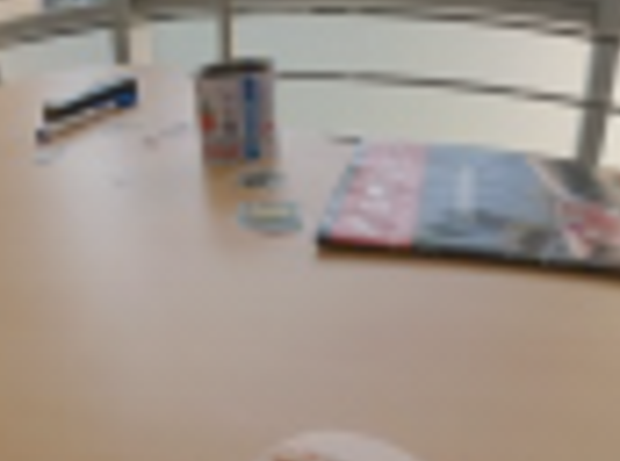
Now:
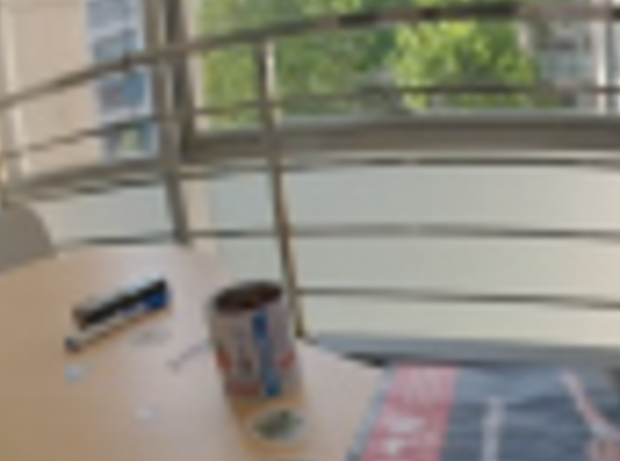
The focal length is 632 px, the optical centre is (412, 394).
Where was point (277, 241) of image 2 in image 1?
hidden
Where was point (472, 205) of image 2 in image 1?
[417, 57]
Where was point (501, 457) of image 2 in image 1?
[477, 202]
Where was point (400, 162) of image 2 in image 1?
[349, 12]
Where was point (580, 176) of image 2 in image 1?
[527, 39]
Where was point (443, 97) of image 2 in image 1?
out of view
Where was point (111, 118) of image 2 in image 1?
out of view
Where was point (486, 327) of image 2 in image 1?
hidden
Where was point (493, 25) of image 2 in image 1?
out of view
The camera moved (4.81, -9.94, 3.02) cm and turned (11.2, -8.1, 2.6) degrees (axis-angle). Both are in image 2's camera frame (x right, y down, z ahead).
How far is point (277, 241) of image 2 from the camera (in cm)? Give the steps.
In image 1: hidden, so can't triangulate
Estimated depth ≈ 191.4 cm
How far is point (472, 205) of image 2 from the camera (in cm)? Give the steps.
In image 1: (417, 57)
Lens distortion: too large to triangulate
Estimated depth ≈ 178.7 cm
